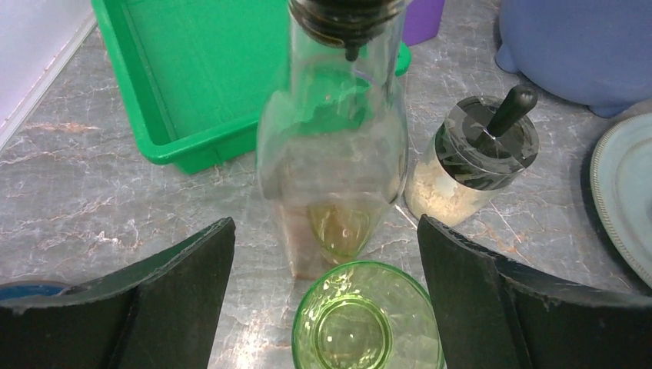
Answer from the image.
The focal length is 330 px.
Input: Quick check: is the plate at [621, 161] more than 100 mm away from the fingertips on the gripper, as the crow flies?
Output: yes
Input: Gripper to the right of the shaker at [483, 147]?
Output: no
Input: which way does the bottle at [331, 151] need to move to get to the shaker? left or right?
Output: right
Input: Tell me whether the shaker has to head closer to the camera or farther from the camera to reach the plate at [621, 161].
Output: farther
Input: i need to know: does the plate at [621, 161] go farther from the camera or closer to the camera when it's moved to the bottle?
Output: closer
